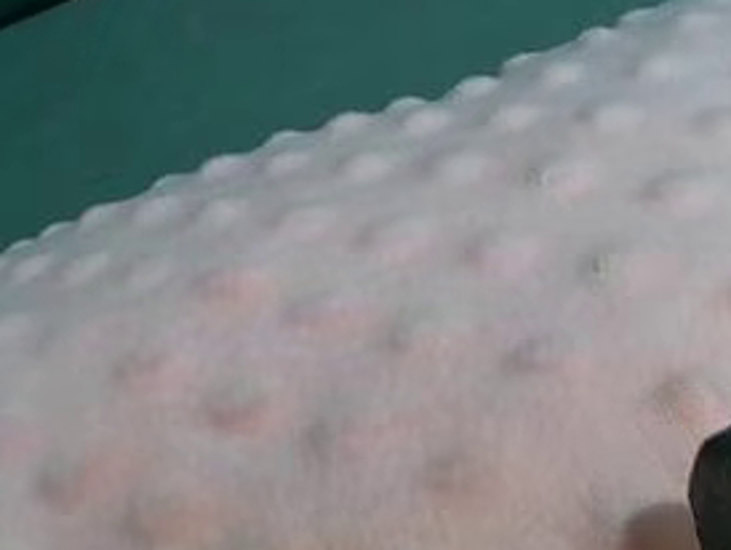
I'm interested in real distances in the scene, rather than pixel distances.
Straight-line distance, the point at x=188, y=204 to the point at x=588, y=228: 7 centimetres.
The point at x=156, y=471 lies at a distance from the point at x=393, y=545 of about 4 centimetres.
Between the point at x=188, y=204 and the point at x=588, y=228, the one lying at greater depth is the point at x=188, y=204.
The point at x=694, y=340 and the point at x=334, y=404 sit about 5 centimetres from each other.
